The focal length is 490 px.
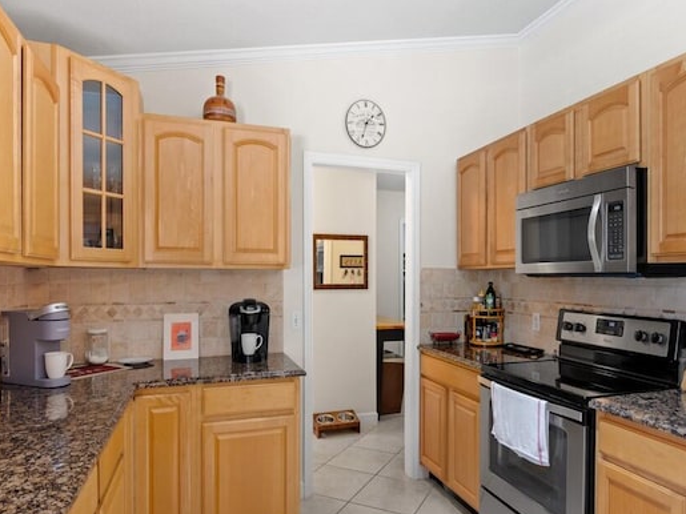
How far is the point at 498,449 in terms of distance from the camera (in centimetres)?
228

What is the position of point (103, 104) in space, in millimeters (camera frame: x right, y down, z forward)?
(-1121, -713, 2369)

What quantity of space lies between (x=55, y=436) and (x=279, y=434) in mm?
1094

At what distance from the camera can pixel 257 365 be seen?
2.55 meters

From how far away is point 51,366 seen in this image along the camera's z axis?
2.11m

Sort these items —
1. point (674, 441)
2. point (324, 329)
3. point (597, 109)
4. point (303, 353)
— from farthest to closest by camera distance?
point (324, 329) → point (303, 353) → point (597, 109) → point (674, 441)

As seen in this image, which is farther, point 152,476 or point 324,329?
point 324,329

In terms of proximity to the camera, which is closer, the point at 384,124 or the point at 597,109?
the point at 597,109

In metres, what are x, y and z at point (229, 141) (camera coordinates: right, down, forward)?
(-0.59, -0.61, 2.63)

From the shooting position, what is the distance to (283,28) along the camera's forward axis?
111 inches

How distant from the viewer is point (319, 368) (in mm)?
4350

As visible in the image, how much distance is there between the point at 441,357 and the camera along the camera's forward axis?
2.89m

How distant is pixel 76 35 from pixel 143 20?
1.34 feet

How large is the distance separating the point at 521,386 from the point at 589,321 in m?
0.61

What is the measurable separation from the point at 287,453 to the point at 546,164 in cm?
195

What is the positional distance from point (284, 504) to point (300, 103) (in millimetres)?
2289

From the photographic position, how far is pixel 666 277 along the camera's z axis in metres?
2.05

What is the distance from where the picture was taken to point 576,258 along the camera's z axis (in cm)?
219

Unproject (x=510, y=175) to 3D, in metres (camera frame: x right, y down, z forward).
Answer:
(0.96, -0.47, 2.75)

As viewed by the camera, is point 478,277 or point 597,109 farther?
point 478,277

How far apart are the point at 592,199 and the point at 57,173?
2305 mm

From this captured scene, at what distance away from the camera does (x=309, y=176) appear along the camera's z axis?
3056 mm

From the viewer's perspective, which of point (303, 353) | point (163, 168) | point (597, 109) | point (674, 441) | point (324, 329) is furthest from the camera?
point (324, 329)
